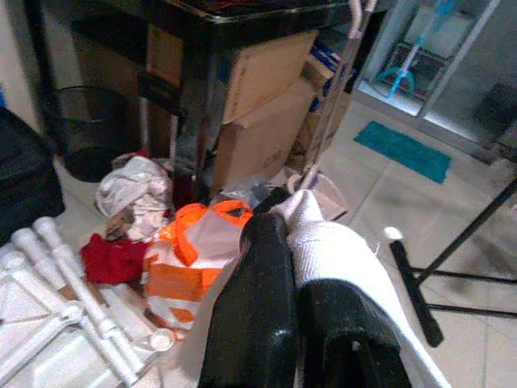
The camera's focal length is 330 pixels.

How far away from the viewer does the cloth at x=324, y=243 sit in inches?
3.0
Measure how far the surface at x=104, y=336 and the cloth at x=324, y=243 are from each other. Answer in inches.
33.3
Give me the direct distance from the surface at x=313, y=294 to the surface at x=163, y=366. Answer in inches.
33.1
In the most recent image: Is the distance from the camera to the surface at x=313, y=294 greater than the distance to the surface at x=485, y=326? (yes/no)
No
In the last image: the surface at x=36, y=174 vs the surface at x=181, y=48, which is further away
surface at x=36, y=174
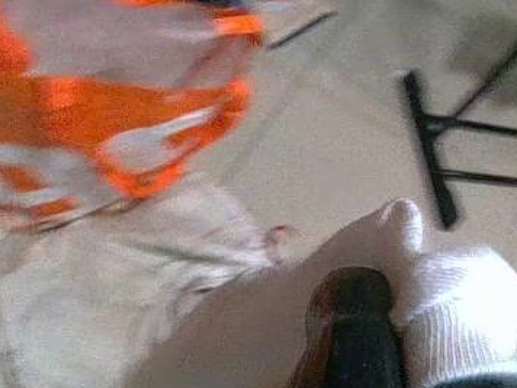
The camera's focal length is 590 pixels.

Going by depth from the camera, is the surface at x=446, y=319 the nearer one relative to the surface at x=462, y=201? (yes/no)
Yes
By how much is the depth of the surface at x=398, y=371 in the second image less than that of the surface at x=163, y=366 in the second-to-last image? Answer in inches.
27.9
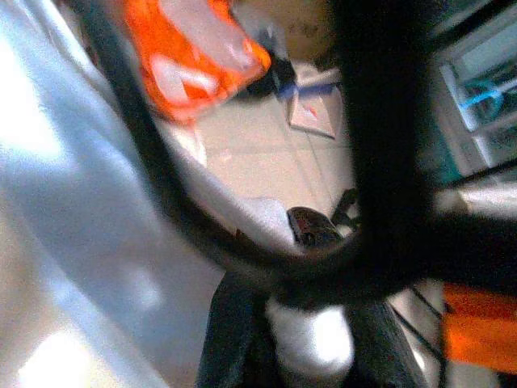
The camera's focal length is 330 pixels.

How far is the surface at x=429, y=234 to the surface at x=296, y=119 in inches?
44.0
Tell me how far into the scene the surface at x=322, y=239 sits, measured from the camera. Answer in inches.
2.8
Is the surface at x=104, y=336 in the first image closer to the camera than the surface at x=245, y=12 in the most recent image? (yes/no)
Yes
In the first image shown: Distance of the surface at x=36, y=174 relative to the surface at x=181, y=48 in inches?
21.6
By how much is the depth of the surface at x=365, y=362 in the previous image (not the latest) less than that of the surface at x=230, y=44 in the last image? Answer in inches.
25.7
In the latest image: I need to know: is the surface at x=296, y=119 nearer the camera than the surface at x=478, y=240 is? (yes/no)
No
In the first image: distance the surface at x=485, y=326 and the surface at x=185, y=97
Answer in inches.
46.3
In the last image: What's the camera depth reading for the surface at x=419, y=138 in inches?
1.9
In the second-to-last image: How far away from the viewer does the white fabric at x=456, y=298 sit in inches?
2.9
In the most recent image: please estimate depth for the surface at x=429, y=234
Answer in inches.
1.9
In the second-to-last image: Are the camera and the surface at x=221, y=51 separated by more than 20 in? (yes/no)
Yes
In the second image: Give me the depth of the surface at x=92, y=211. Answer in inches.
33.6
